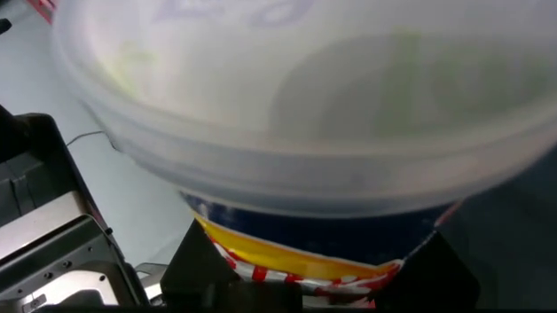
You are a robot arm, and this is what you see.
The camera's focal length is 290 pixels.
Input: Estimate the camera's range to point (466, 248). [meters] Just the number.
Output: 0.232
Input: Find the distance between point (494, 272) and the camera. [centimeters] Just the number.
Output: 22.2
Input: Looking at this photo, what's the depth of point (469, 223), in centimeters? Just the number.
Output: 24.2
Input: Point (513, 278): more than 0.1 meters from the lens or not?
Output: Yes.
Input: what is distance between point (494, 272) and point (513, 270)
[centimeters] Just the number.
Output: 1.4
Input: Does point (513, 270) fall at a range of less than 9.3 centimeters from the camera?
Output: No.
